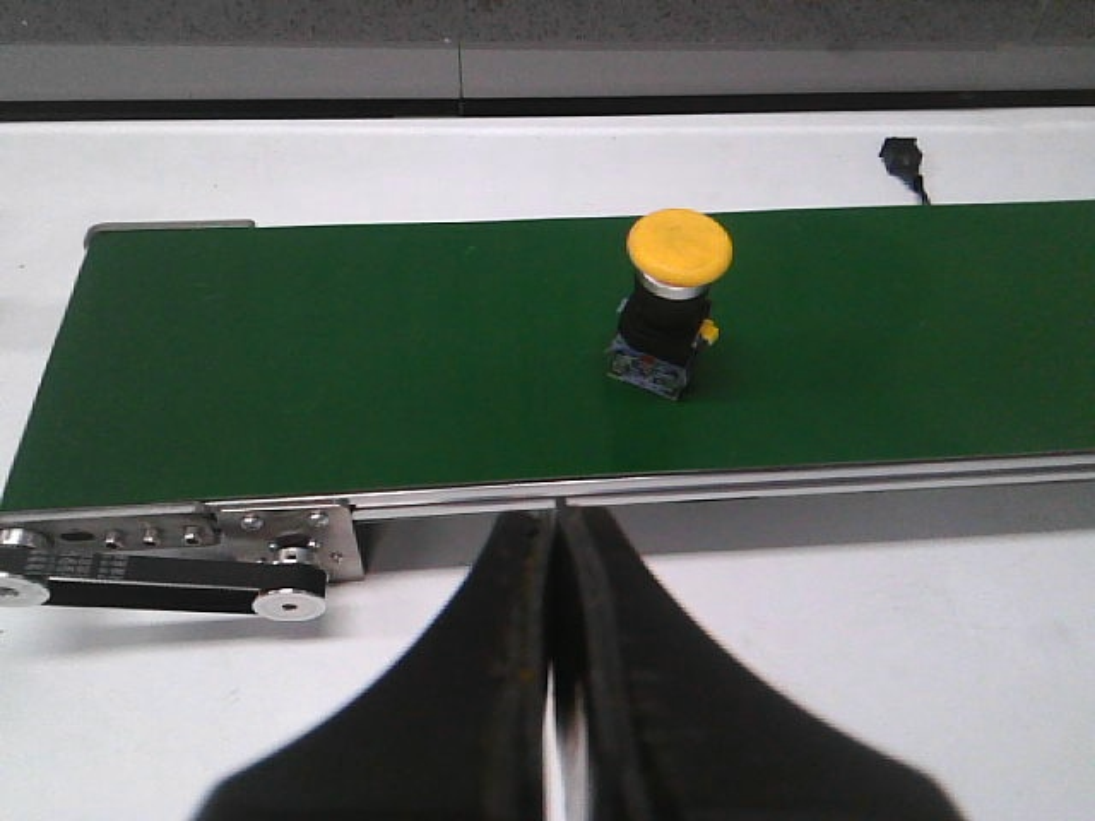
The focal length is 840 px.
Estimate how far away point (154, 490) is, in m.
0.319
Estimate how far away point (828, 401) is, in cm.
35.4
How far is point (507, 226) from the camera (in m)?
0.413
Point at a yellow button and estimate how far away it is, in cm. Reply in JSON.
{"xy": [678, 247], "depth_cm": 29.9}
